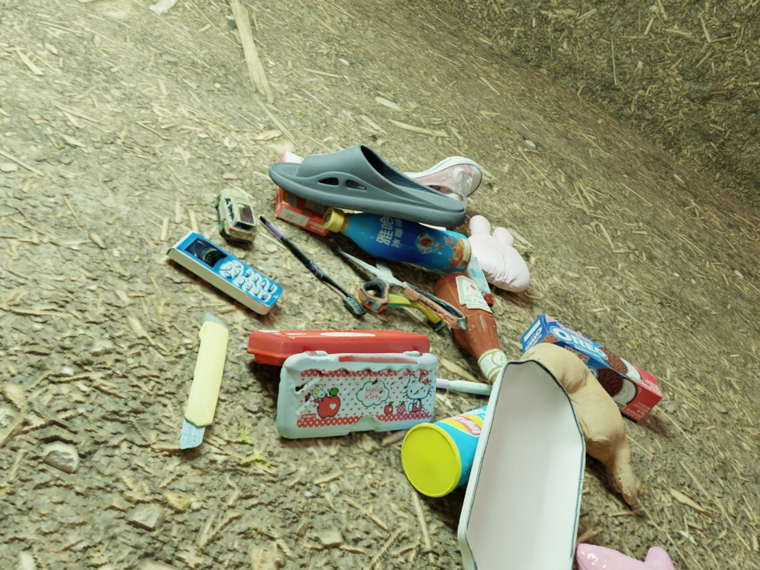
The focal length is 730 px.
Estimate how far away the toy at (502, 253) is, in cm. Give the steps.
Edge pixels: (478, 214), (517, 292)
True size across the line of sight ≈ 14.1 cm
Size in the image = √((517 - 478)² + (292 - 214)²) = 87 px
Depth = focal length · true size / size in the image = 730 · 14.1 / 87 = 118.3 cm
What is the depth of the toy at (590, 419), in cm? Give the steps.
Edge pixels: (531, 347), (638, 502)
True size across the line of sight ≈ 23.8 cm
Size in the image = √((638 - 531)² + (502 - 347)²) = 188 px
Depth = focal length · true size / size in the image = 730 · 23.8 / 188 = 92.4 cm
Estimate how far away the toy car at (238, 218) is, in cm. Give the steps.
Edge pixels: (231, 188), (240, 242)
True size across the line of sight ≈ 6.7 cm
Size in the image = √((240 - 231)² + (242 - 188)²) = 55 px
Depth = focal length · true size / size in the image = 730 · 6.7 / 55 = 88.9 cm
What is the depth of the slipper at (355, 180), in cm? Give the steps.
Edge pixels: (269, 169), (465, 205)
True size across the line of sight ≈ 26.5 cm
Size in the image = √((465 - 269)² + (205 - 169)²) = 199 px
Depth = focal length · true size / size in the image = 730 · 26.5 / 199 = 97.2 cm
